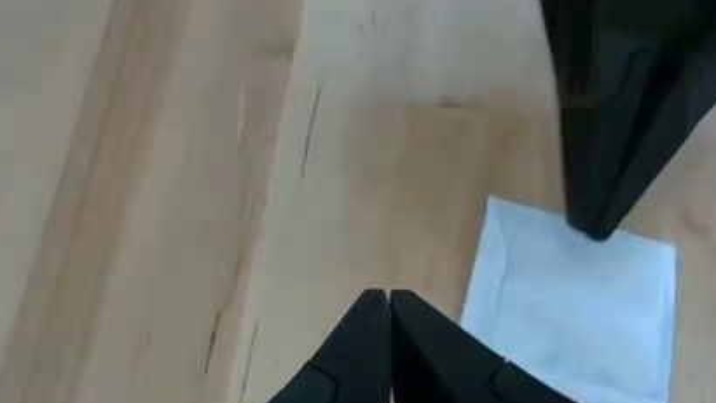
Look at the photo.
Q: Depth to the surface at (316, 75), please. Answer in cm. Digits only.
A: 21.3
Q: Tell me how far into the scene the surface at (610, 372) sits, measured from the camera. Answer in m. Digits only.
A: 0.171
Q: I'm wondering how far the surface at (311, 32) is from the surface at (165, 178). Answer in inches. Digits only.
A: 3.1
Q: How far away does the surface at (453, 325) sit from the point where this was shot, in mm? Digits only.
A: 88
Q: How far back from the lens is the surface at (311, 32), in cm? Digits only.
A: 22.1
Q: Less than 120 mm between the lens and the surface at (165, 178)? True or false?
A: False.
